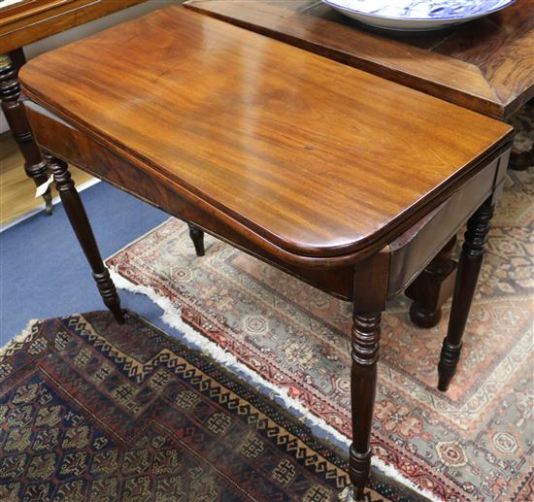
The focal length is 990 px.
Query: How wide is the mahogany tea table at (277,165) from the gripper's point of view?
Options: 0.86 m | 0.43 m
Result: 0.86 m
